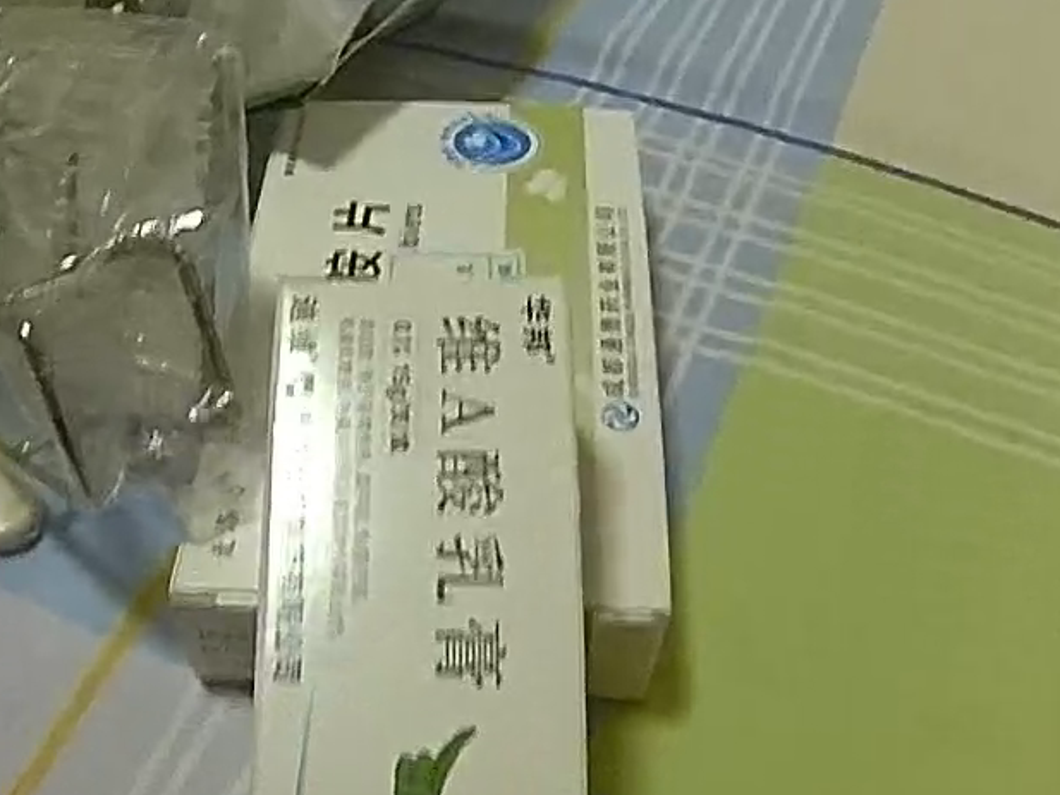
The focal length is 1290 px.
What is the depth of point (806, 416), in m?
0.231
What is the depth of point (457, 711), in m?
0.135
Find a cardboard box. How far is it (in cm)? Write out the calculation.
Pixel: (421, 728)
Endpoints: (256, 724), (584, 728)
Span in the image = sqrt((584 - 256)^2 + (728 - 724)^2) = 328 px
Physical span: about 3.5 cm
Distance = focal length * physical span / span in the image = 1290 * 3.5 / 328 = 13.8 cm
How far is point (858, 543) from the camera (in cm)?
21.4
